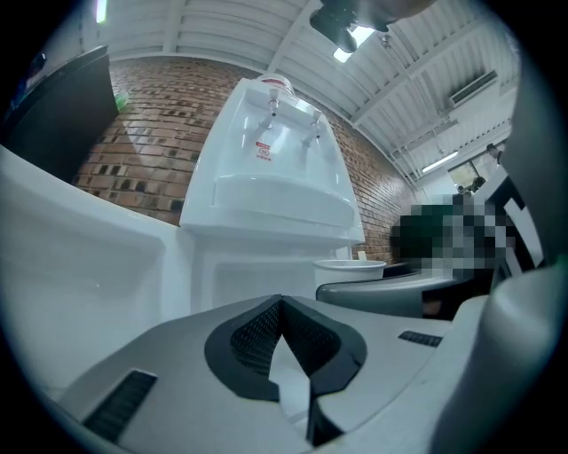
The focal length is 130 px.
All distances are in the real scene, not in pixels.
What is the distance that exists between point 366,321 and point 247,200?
14.0 cm

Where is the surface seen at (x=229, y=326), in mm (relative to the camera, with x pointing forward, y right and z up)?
(57, -29, -54)

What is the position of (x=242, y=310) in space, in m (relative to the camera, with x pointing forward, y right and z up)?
(0.076, -0.027, -0.057)

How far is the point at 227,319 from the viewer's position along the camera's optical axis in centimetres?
6.4

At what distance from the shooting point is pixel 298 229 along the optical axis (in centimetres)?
16.3

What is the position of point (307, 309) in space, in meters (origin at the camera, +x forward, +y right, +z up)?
(0.079, 0.015, -0.056)

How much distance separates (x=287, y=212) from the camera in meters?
0.155

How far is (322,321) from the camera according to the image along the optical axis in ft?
0.207

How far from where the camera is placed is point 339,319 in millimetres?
64

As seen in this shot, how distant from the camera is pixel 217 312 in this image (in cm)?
7.1

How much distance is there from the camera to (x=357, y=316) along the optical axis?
0.064m

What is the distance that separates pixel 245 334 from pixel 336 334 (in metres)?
0.048

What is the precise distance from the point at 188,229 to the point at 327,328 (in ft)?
0.473

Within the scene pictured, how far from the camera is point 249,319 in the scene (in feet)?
0.216

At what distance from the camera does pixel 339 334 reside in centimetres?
5.0

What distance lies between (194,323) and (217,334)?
19mm
